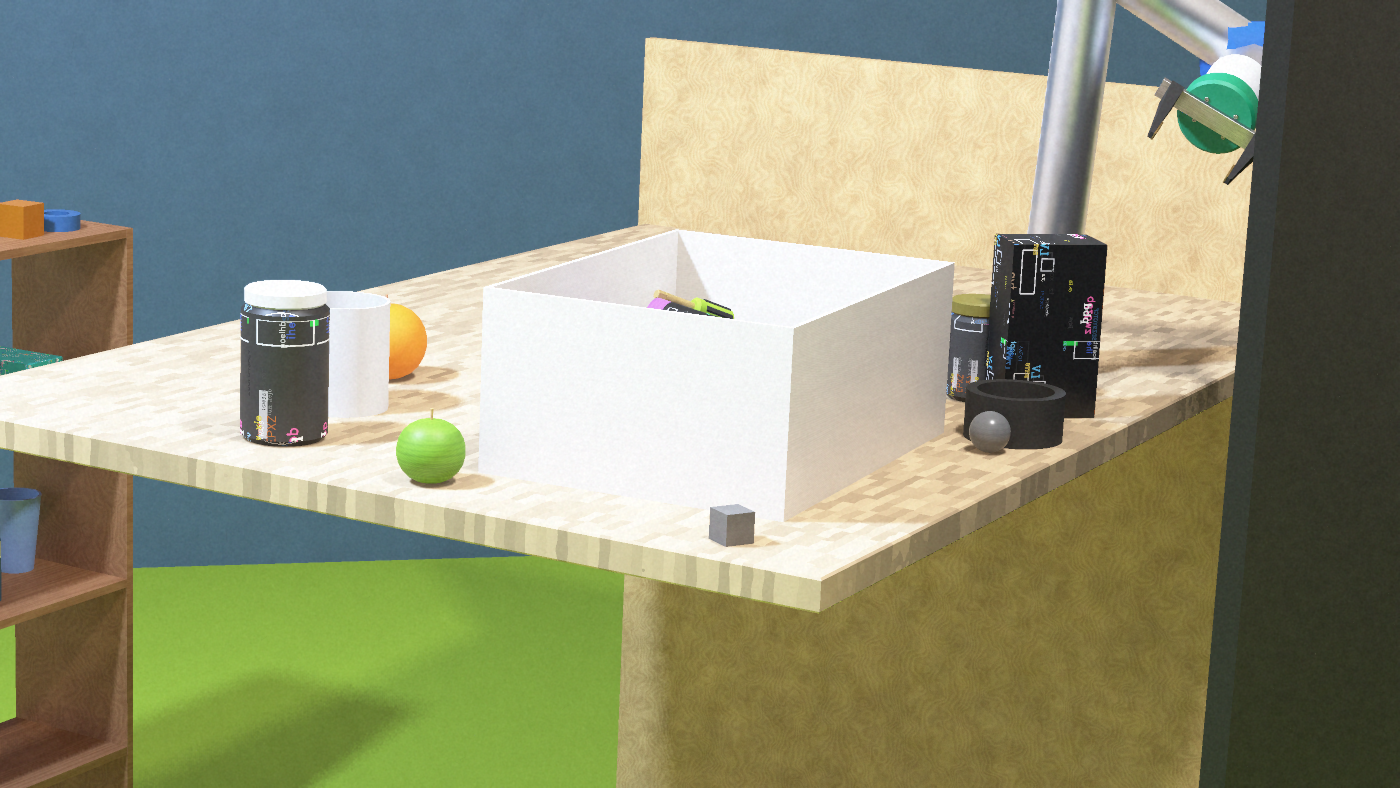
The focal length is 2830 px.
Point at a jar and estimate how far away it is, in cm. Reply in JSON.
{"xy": [284, 363], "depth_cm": 259.1}
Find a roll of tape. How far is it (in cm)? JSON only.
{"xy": [1020, 409], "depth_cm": 272.2}
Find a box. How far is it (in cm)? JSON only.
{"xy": [1048, 314], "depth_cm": 284.1}
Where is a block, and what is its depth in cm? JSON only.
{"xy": [731, 525], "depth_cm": 234.4}
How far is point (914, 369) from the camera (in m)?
2.684
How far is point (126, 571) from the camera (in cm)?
365.1
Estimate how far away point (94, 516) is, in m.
3.663
